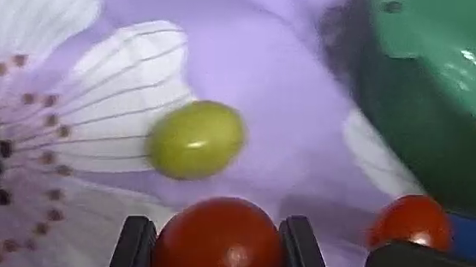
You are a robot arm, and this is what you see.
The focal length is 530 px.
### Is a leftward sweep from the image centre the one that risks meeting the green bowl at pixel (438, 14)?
no

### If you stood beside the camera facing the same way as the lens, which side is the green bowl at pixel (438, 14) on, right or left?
right

